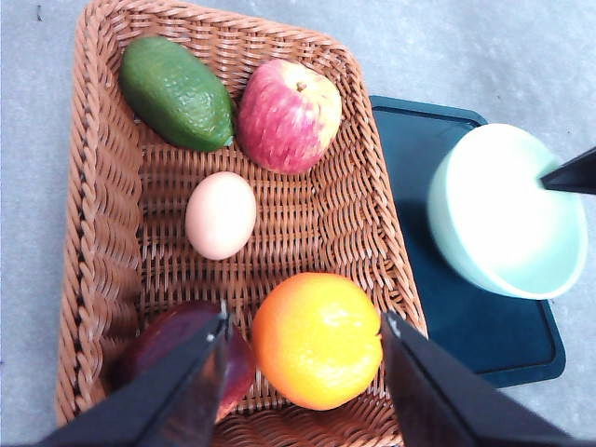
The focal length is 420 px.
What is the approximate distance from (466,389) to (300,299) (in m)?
0.157

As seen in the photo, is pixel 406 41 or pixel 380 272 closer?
pixel 380 272

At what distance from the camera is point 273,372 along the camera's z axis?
230 millimetres

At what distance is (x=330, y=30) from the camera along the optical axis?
0.434 meters

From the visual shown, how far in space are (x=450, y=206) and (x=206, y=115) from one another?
178 millimetres

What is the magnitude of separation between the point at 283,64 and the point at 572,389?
366 mm

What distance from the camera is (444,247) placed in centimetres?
32.0

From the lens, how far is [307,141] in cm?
28.1

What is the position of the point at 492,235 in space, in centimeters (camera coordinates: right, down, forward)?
(15.7, 1.1, 36.6)

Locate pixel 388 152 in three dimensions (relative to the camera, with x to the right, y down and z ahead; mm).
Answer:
(74, -66, 396)

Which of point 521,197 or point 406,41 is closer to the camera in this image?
point 521,197

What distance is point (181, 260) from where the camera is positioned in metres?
0.276

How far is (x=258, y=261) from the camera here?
0.300 m

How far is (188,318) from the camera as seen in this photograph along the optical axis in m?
0.211

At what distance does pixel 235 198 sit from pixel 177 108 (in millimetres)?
67

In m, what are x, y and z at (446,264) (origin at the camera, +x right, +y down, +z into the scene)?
(0.120, 0.037, 0.371)

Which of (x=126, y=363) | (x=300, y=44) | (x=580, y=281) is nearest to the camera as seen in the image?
(x=126, y=363)

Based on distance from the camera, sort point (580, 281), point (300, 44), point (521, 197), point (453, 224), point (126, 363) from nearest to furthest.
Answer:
point (126, 363) < point (453, 224) < point (300, 44) < point (521, 197) < point (580, 281)

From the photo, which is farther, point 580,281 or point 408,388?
point 580,281

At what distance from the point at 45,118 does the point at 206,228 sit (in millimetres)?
143

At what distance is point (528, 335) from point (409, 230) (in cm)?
14.0

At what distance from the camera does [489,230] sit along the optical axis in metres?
0.367

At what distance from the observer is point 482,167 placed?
36.4 centimetres
